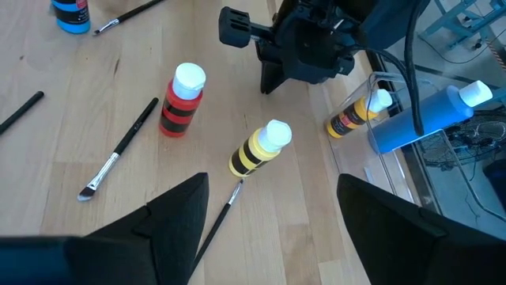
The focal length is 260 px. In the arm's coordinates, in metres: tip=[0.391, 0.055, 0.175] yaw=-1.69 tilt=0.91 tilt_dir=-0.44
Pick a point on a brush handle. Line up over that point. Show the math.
Brush handle: pixel (213, 229)
Going straight down, the gripper lands at: (191, 237)
Gap right in the image ≈ 0.022 m
Gap up in the image ≈ 0.008 m
Image right, in the arm's axes = (cos(yaw), sin(yaw)) = (cos(-1.69), sin(-1.69)) = (-0.119, -0.993)
Image up, in the arm's axes = (-sin(yaw), cos(yaw)) = (0.993, -0.119)
Move = gap right × image right + gap up × image up = 0.022 × (-0.119, -0.993) + 0.008 × (0.993, -0.119) = (0.005, -0.023) m
New position = tip + move = (0.391, 0.055) + (0.005, -0.023) = (0.396, 0.032) m
Length of the move = √(0.005² + (-0.023)²) = 0.024 m
Lined up before the move (within 0.02 m)? 0.024 ≥ 0.02, so no
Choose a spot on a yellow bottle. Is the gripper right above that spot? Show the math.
Yellow bottle: pixel (356, 115)
Going straight down, the gripper lands at: (191, 237)
Gap right in the image ≈ 0.202 m
Gap up in the image ≈ 0.165 m
Image right, in the arm's axes = (cos(yaw), sin(yaw)) = (cos(-1.69), sin(-1.69)) = (-0.119, -0.993)
Image up, in the arm's axes = (-sin(yaw), cos(yaw)) = (0.993, -0.119)
Move = gap right × image right + gap up × image up = 0.202 × (-0.119, -0.993) + 0.165 × (0.993, -0.119) = (0.140, -0.220) m
New position = tip + move = (0.391, 0.055) + (0.140, -0.220) = (0.531, -0.165) m
Length of the move = √(0.140² + (-0.220)²) = 0.261 m
Lined up (within 0.02 m)? 0.261 ≥ 0.02, so no
